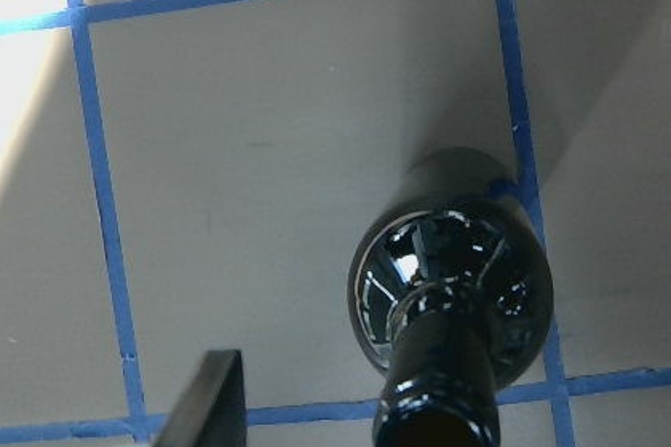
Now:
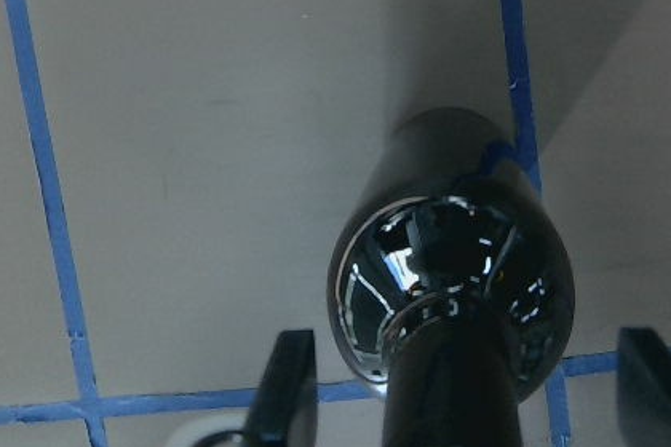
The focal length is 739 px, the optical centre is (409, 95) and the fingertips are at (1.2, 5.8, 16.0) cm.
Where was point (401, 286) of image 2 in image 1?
[406, 282]
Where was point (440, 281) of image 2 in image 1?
[437, 273]
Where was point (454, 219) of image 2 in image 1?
[452, 229]
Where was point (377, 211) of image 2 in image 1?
[388, 224]
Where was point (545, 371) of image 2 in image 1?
[527, 360]
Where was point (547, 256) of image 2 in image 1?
[530, 264]
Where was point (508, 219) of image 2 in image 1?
[499, 232]
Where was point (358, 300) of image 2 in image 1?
[372, 301]
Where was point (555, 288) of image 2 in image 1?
[535, 291]
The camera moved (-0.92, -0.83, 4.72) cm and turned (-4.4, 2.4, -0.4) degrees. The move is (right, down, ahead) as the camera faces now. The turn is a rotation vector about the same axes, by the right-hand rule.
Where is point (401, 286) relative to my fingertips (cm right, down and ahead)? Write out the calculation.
Same point in image 1: (406, 282)
Lens distortion: small
With the camera's turn undone = (406, 282) rotated by (4.4, -2.4, 0.4) degrees = (374, 223)
Disparity in y = 223 − 286 = -63 px
Pixels from centre = 223 − 95 = 128 px
Depth = (focal length × move down − pixels from centre × move ahead) ÷ disparity = (739 × (-0.83) − 128 × 4.72) ÷ (-63) = (-613.37 − 604.16) ÷ (-63) = -1217.53 ÷ (-63) = 19.3 cm
Right of the camera = (x − centre x) × depth ÷ focal length = (401 − 409) × 19.3 ÷ 739 = -0.2 cm
Down from the camera = (y − centre y) × depth ÷ focal length = (286 − 95) × 19.3 ÷ 739 = 5.0 cm
Offset = (right, down, depth) − fingertips = (-0.2, 5.0, 19.3) − (1.2, 5.8, 16.0) = (-1.4, -0.8, 3.3) cm
Between the fingers? no
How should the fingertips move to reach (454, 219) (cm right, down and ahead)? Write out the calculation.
Same point in image 1: (452, 229)
Lens distortion: small
With the camera's turn undone = (452, 229) rotated by (4.4, -2.4, 0.4) degrees = (420, 171)
Disparity in y = 171 − 219 = -48 px
Pixels from centre = 171 − 95 = 76 px
Depth = (focal length × move down − pixels from centre × move ahead) ÷ disparity = (739 × (-0.83) − 76 × 4.72) ÷ (-48) = (-613.37 − 358.72) ÷ (-48) = -972.09 ÷ (-48) = 20.3 cm
Right of the camera = (x − centre x) × depth ÷ focal length = (454 − 409) × 20.3 ÷ 739 = 1.2 cm
Down from the camera = (y − centre y) × depth ÷ focal length = (219 − 95) × 20.3 ÷ 739 = 3.4 cm
Offset = (right, down, depth) − fingertips = (1.2, 3.4, 20.3) − (1.2, 5.8, 16.0) = (0.0, -2.4, 4.3) cm
Between the fingers? no
